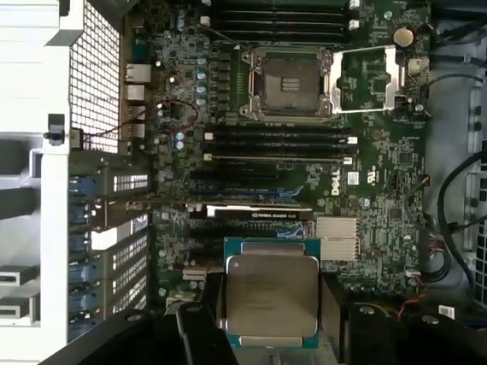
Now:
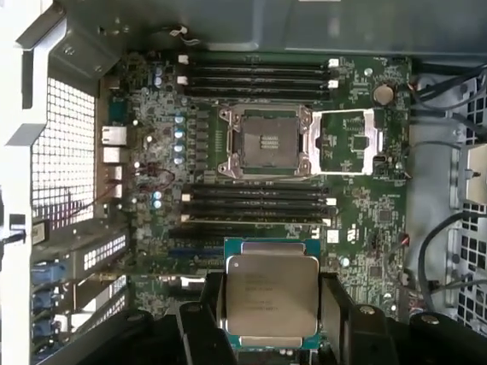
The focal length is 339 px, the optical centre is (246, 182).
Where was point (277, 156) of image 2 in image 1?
[298, 98]
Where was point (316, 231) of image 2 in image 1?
[336, 173]
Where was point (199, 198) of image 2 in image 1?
[220, 140]
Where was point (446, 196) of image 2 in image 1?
[464, 142]
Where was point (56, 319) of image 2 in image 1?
[88, 236]
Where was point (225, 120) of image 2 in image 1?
[247, 62]
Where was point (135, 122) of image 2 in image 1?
[158, 64]
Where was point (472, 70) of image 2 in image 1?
out of view
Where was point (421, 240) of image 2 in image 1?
[439, 186]
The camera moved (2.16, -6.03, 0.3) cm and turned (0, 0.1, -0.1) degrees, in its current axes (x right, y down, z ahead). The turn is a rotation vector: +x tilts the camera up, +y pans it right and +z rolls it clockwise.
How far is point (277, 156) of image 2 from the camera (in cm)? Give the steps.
Same point in image 1: (298, 98)
Lens distortion: small
Corrected for the turn = (298, 98) rotated by (0, -0.1, 0.1) degrees = (298, 98)
Disparity in y = 98 - 156 = -58 px
Pixels from centre = 98 - 182 = -84 px
Depth = (focal length * move down - pixels from centre * move ahead) / disparity = (339 * (-6.03) - (-84) * 0.3) / (-58) = (-2044.17 - (-25.2)) / (-58) = -2018.97 / (-58) = 34.8 cm
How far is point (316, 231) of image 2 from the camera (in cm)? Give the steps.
Same point in image 1: (336, 173)
Lens distortion: small
Corrected for the turn = (336, 173) rotated by (0, -0.1, 0.1) degrees = (335, 173)
Disparity in y = 173 - 231 = -58 px
Pixels from centre = 173 - 182 = -9 px
Depth = (focal length * move down - pixels from centre * move ahead) / disparity = (339 * (-6.03) - (-9) * 0.3) / (-58) = (-2044.17 - (-2.7)) / (-58) = -2041.47 / (-58) = 35.2 cm
